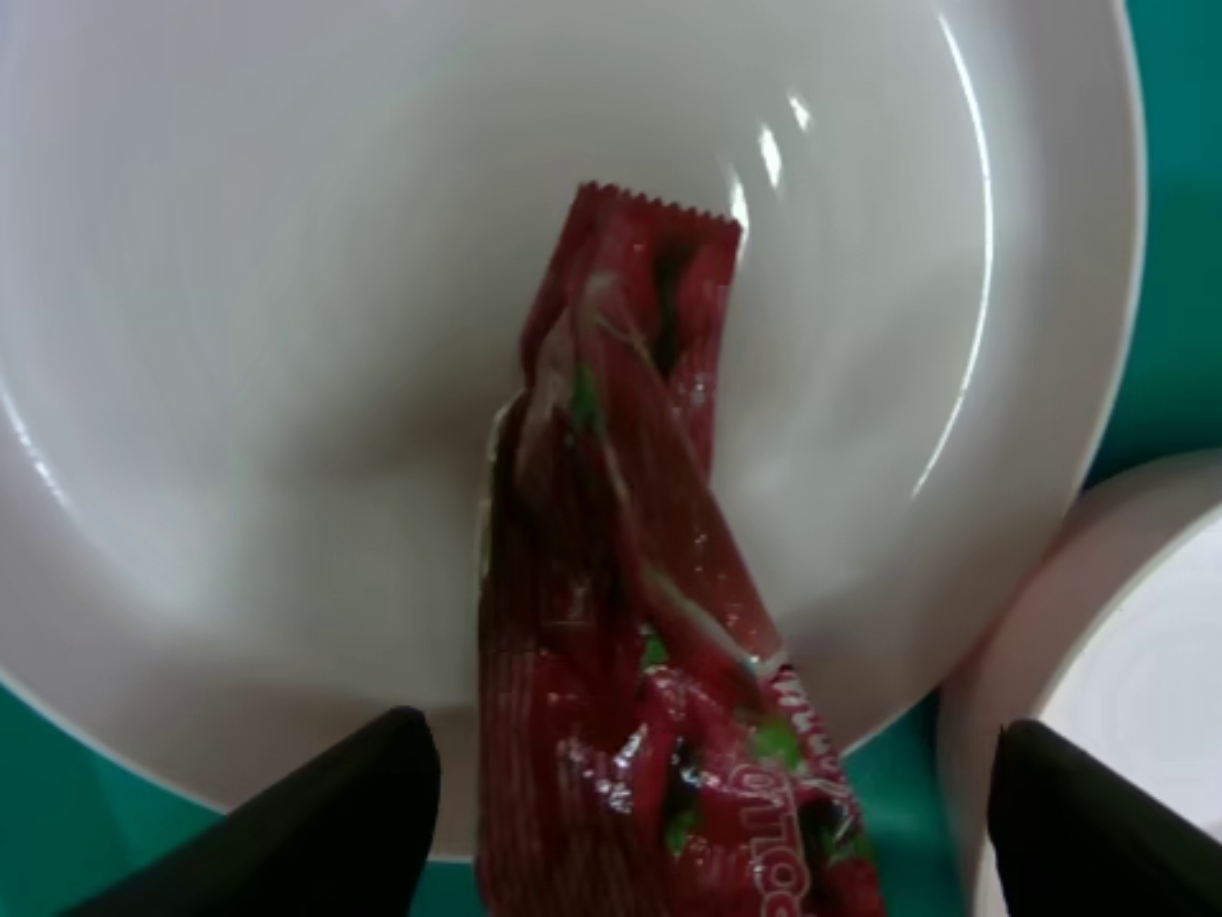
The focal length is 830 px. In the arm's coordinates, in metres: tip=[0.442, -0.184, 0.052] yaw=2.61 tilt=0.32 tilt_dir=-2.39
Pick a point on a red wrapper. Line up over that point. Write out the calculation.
Red wrapper: at (668, 803)
Going straight down, the gripper lands at: (708, 750)
Offset right in the picture ≈ -0.004 m
Offset up in the picture ≈ -0.007 m
Picture right, in the arm's axes = (cos(yaw), sin(yaw)) = (cos(2.61), sin(2.61)) = (-0.862, 0.507)
Picture up, in the arm's axes = (-sin(yaw), cos(yaw)) = (-0.507, -0.862)
Move = offset right * picture right + offset up * picture up = -0.004 * (-0.862, 0.507) + (-0.007) * (-0.507, -0.862) = (0.007, 0.004) m
New position = tip + move = (0.442, -0.184) + (0.007, 0.004) = (0.449, -0.180) m
Length of the move = sqrt(0.007^2 + 0.004^2) = 0.008 m
Lined up to begin with (within 0.02 m)? 0.008 < 0.02, so yes
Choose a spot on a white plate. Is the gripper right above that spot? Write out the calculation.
White plate: at (238, 192)
Going straight down, the gripper lands at: (708, 750)
Offset right in the picture ≈ -0.069 m
Offset up in the picture ≈ 0.068 m
Picture right, in the arm's axes = (cos(yaw), sin(yaw)) = (cos(2.61), sin(2.61)) = (-0.862, 0.507)
Picture up, in the arm's axes = (-sin(yaw), cos(yaw)) = (-0.507, -0.862)
Move = offset right * picture right + offset up * picture up = -0.069 * (-0.862, 0.507) + 0.068 * (-0.507, -0.862) = (0.025, -0.094) m
New position = tip + move = (0.442, -0.184) + (0.025, -0.094) = (0.467, -0.278) m
Length of the move = sqrt(0.025^2 + (-0.094)^2) = 0.097 m
Lined up (within 0.02 m)? 0.097 >= 0.02, so no
